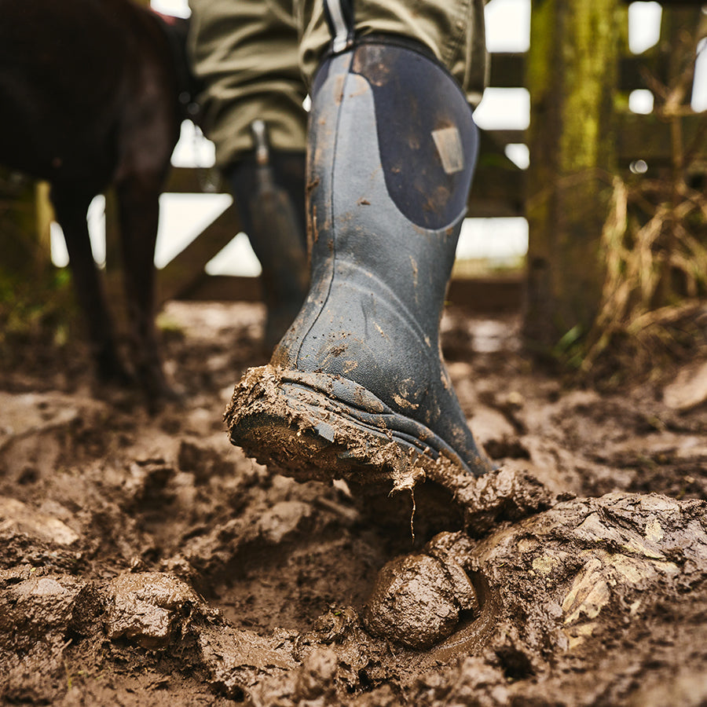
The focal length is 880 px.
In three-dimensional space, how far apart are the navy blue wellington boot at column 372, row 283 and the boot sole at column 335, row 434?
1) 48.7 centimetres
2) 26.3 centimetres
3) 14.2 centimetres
3)
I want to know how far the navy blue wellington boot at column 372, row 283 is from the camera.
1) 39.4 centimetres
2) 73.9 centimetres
2)
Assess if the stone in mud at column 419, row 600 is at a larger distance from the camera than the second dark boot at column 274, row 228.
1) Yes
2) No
2)
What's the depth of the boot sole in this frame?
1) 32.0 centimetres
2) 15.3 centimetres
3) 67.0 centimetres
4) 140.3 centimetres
3)
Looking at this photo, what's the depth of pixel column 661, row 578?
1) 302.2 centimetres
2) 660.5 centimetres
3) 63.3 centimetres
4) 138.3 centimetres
3)
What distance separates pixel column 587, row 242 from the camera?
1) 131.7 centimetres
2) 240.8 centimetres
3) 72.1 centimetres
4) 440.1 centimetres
1)
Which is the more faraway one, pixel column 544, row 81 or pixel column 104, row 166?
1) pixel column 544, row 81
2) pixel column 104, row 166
1)
